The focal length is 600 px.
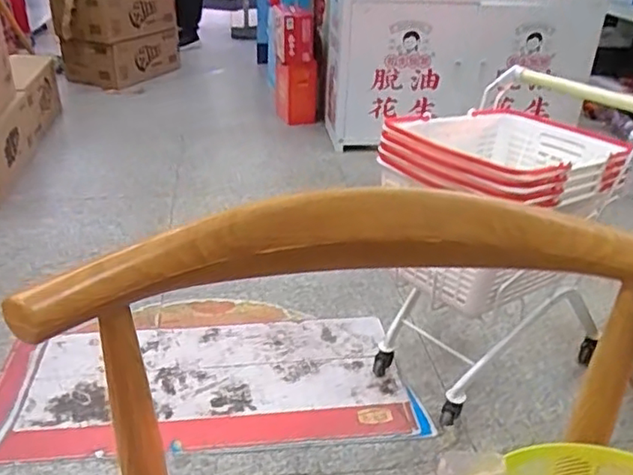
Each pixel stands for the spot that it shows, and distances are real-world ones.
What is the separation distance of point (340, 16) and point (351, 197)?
6.203 ft

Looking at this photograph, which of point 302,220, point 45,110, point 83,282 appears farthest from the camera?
point 45,110

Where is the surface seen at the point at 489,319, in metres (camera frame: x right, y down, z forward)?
(0.415, 0.197, 1.430)

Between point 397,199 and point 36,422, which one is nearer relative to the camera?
point 397,199

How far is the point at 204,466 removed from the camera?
1.09m

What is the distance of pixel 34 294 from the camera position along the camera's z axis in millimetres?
351

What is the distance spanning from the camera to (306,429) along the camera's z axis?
46.46 inches

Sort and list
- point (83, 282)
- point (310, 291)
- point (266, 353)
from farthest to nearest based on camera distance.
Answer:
point (310, 291)
point (266, 353)
point (83, 282)

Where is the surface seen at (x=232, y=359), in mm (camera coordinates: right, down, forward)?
(-189, 276, 1342)

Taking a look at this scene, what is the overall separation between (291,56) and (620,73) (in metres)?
1.40

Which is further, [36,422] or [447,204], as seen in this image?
[36,422]

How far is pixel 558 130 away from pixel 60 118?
2.00m

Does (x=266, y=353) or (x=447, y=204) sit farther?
(x=266, y=353)

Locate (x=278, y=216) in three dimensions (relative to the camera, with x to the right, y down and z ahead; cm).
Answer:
(-2.7, -1.5, 42.8)

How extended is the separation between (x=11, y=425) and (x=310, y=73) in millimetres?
1707

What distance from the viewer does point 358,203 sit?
436mm

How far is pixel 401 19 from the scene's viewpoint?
2046mm

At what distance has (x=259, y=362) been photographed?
133.5 centimetres

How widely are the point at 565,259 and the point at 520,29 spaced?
72.89 inches

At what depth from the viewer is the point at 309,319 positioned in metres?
1.48

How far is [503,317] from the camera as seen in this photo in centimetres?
144.3

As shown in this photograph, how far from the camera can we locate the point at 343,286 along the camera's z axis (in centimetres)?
159.4

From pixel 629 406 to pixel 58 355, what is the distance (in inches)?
49.14
